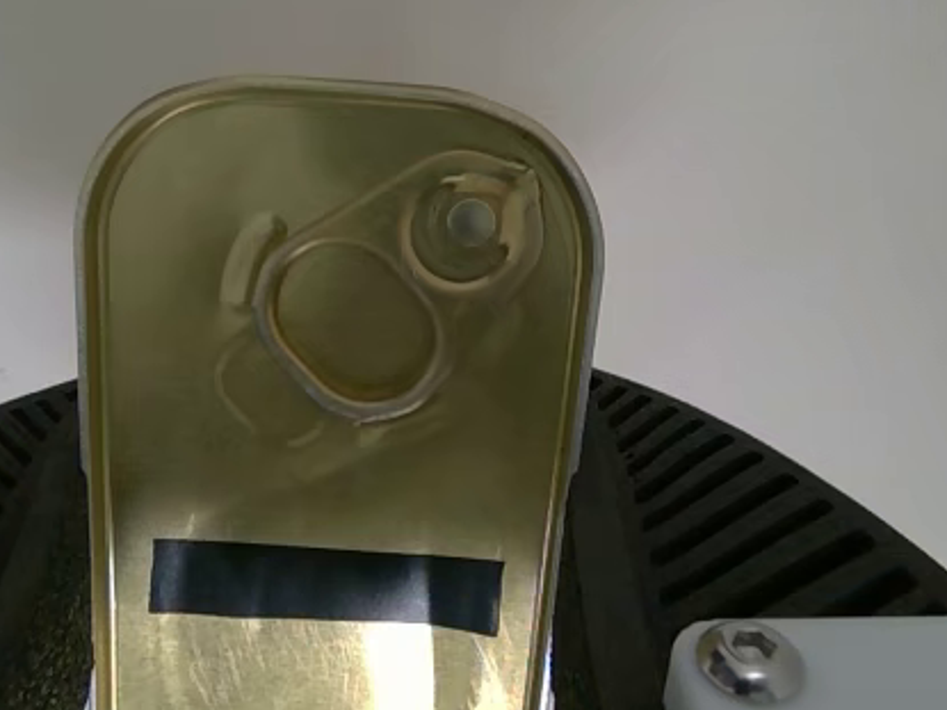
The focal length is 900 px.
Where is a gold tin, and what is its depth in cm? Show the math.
Position in the image: (341, 478)
Endpoints: (84, 464), (564, 500)
Apparent size = √((564 − 84)² + (500 − 464)²) = 481 px
True size ≈ 5.2 cm
Distance from the camera = focal length × true size ÷ apparent size = 900 × 5.2 ÷ 481 = 9.7 cm
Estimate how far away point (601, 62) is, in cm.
18.7
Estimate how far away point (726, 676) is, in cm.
6.2
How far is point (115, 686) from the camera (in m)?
0.100
